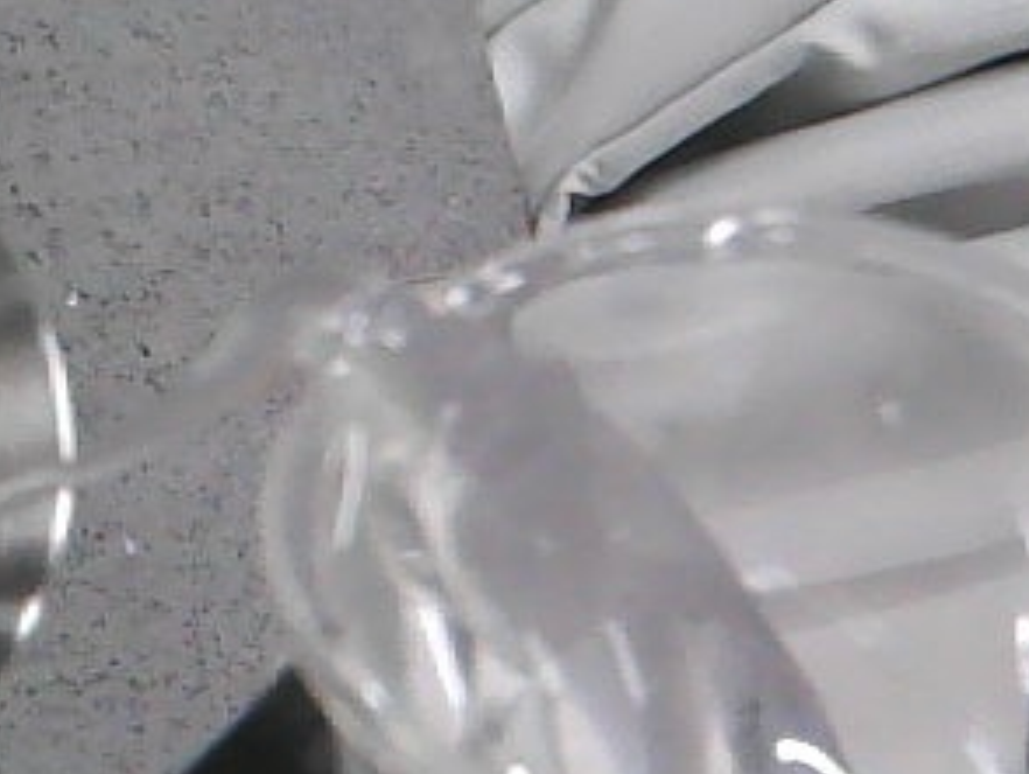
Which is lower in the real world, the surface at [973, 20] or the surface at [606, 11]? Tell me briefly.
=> It's the surface at [606, 11].
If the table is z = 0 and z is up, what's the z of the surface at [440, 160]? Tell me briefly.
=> It's 0.0 cm up.
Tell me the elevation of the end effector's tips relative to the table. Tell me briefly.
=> I'd estimate 24.0 cm.
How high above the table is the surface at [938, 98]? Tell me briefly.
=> It's 16.1 cm up.
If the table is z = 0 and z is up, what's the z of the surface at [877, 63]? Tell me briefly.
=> It's 14.7 cm up.
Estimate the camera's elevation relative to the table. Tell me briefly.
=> It's 28.7 cm up.
